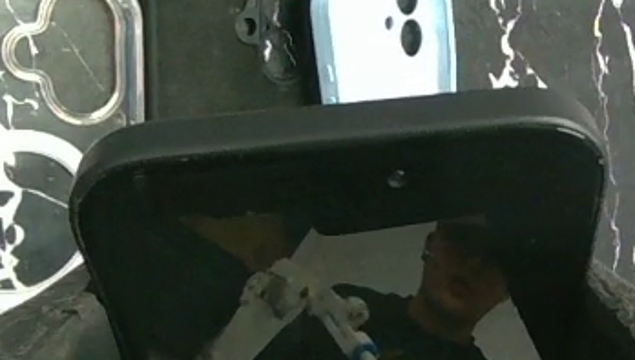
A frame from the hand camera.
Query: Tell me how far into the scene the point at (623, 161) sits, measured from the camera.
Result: about 46.4 centimetres
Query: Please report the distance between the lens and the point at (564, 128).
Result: about 9.5 centimetres
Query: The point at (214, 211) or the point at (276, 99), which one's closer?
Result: the point at (214, 211)
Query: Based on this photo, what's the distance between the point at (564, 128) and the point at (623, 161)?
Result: about 40.1 centimetres
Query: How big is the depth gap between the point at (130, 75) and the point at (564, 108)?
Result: about 16.5 centimetres
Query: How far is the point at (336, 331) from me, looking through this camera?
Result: about 11.6 centimetres
